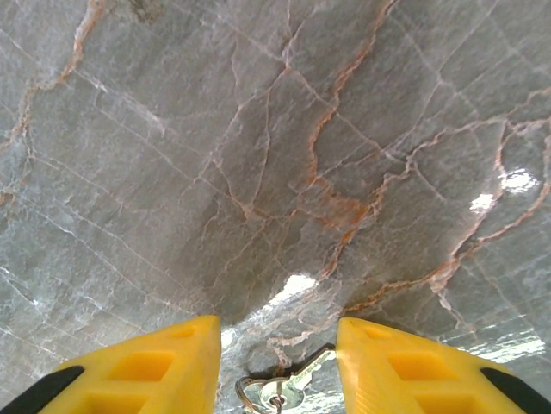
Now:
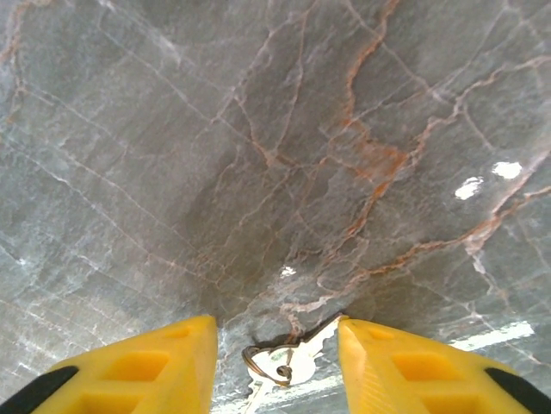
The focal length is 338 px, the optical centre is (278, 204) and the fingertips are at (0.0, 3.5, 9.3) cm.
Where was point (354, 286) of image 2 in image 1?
[332, 322]
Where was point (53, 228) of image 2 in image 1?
[62, 272]
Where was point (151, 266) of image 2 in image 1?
[149, 305]
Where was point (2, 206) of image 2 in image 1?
[17, 254]
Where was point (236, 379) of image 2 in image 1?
[231, 408]
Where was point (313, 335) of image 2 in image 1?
[303, 367]
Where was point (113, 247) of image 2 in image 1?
[114, 289]
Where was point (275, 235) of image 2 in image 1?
[257, 278]
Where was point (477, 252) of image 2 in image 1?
[441, 290]
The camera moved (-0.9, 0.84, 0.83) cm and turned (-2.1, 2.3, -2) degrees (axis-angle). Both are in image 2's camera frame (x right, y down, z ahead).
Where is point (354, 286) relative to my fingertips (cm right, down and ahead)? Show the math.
Match in image 1: (332, 322)
Lens distortion: small
Corrected for the turn = (332, 322) rotated by (2.1, -2.3, 2) degrees = (314, 309)
Disparity in x = 314 - 354 = -40 px
Pixels from centre = 314 - 278 = 36 px
Depth = (focal length * move right - pixels from centre * move ahead) / disparity = (338 * (-0.9) - 36 * 0.83) / (-40) = (-304.2 - 29.88) / (-40) = -334.08 / (-40) = 8.4 cm
Right of the camera = (x - centre x) * depth / focal length = (354 - 278) * 8.4 / 338 = 1.9 cm
Down from the camera = (y - centre y) * depth / focal length = (286 - 204) * 8.4 / 338 = 2.0 cm
Offset = (right, down, depth) - fingertips = (1.9, 2.0, 8.4) - (0.0, 3.5, 9.3) = (1.9, -1.5, -0.9) cm
Between the fingers? maybe
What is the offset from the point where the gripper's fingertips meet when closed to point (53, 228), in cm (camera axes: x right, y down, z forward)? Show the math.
Match in image 1: (62, 272)
Lens distortion: small
Corrected for the turn = (62, 272) rotated by (2.1, -2.3, 2) degrees = (42, 253)
Disparity in y = 253 - 228 = 25 px
Pixels from centre = 253 - 204 = 49 px
Depth = (focal length * move down - pixels from centre * move ahead) / disparity = (338 * 0.84 - 49 * 0.83) / 25 = (283.92 - 40.67) / 25 = 243.25 / 25 = 9.7 cm
Right of the camera = (x - centre x) * depth / focal length = (53 - 278) * 9.7 / 338 = -6.5 cm
Down from the camera = (y - centre y) * depth / focal length = (228 - 204) * 9.7 / 338 = 0.7 cm
Offset = (right, down, depth) - fingertips = (-6.5, 0.7, 9.7) - (0.0, 3.5, 9.3) = (-6.5, -2.8, 0.4) cm
Between the fingers? no
